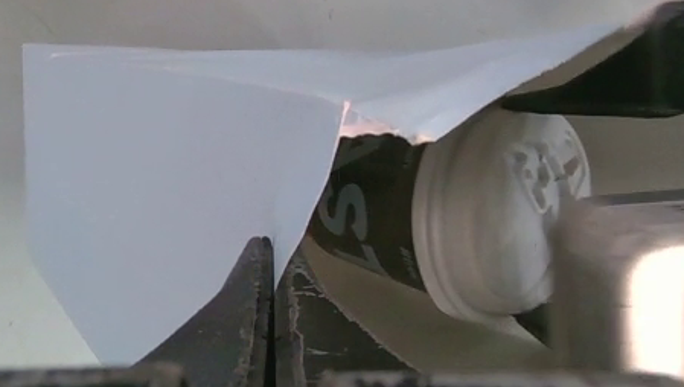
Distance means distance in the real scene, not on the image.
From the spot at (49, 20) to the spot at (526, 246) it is 36.8 cm.
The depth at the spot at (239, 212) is 15.9 cm.
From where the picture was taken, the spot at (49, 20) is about 44.6 cm away.
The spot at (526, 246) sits 24.7 cm from the camera.
